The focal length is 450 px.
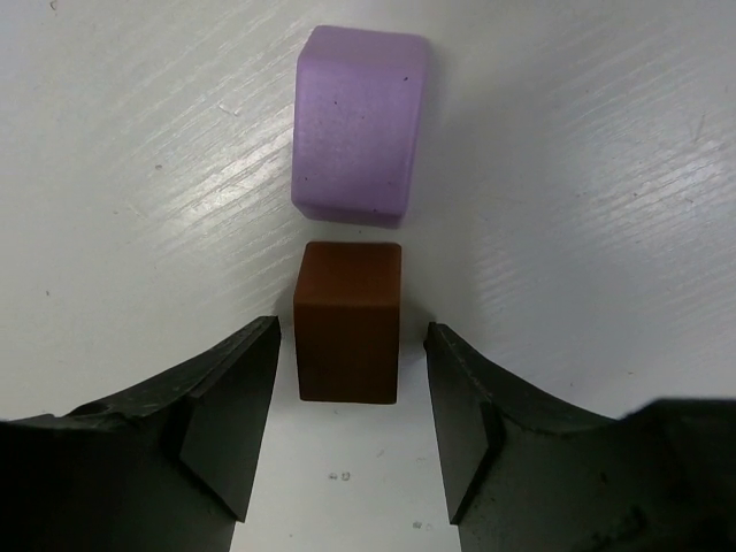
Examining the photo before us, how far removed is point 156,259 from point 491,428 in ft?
0.400

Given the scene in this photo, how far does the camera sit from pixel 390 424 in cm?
16.8

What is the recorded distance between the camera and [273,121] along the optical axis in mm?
129

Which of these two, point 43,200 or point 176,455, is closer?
point 176,455

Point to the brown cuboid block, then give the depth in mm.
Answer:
(349, 301), 121 mm

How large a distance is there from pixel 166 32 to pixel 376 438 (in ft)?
0.486

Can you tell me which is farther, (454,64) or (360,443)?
(360,443)

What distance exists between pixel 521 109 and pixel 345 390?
3.70 inches

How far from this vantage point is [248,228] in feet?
0.465

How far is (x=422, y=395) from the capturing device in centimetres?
16.2

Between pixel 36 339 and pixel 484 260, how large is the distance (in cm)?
16.1

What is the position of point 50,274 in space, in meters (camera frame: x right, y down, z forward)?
(-0.108, -0.002, 0.152)

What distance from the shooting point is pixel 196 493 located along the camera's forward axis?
8.1 centimetres

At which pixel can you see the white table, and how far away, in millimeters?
(598, 207), 133 millimeters

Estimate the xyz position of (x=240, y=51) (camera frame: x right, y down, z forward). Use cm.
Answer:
(-3.5, -6.3, 12.3)

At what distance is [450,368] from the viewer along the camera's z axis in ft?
0.362

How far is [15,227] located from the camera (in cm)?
14.6

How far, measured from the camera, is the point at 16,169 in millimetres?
139

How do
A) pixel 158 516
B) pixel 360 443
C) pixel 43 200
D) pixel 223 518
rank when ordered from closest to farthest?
pixel 158 516, pixel 223 518, pixel 43 200, pixel 360 443

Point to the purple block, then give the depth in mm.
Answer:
(357, 127), 105 mm
